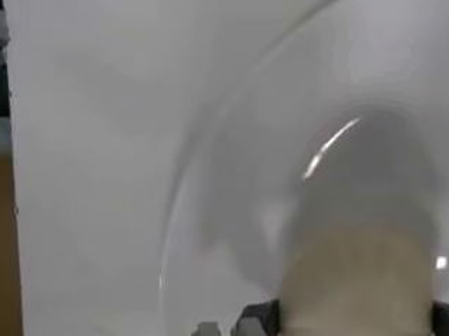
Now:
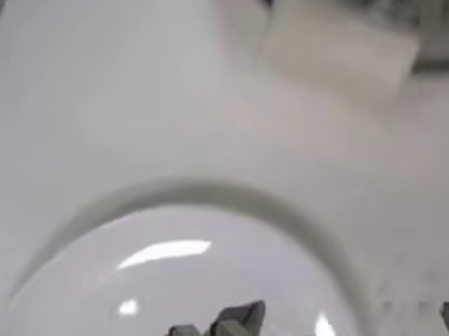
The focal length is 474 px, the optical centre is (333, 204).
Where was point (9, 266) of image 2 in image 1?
[151, 188]
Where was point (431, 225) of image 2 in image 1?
out of view
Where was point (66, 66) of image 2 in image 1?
out of view
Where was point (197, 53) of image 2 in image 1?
out of view
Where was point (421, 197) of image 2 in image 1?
out of view
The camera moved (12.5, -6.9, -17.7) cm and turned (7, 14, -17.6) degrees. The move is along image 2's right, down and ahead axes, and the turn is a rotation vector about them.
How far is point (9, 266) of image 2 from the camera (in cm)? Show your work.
In image 1: (151, 188)
Lens distortion: small
With the camera's turn undone = (151, 188) rotated by (-7, -14, 17.6) degrees = (11, 166)
Shift in y = 166 − 266 = -100 px
Pixels from centre = 166 − 204 = -38 px
Depth = (focal length × move down − pixels from centre × move ahead) / shift = (474 × (-6.9) − (-38) × (-17.7)) / (-100) = (-3270.6 − 672.6) / (-100) = -3943.2 / (-100) = 39.4 cm
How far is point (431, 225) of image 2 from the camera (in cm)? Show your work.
In image 1: out of view, so can't triangulate
Estimated depth ≈ 48.0 cm
